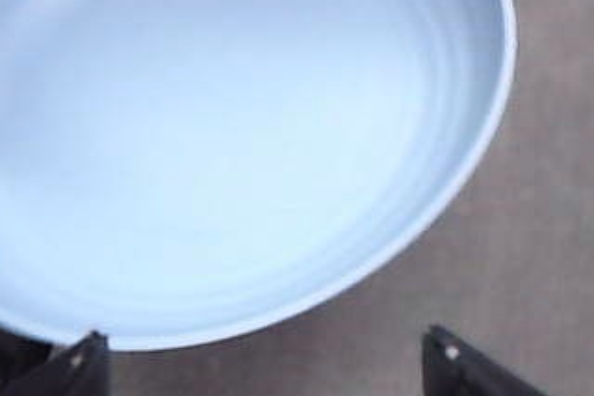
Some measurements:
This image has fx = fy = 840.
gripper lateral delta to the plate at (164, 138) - Left by 3.4 cm
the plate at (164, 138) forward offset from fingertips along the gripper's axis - 15.6 cm
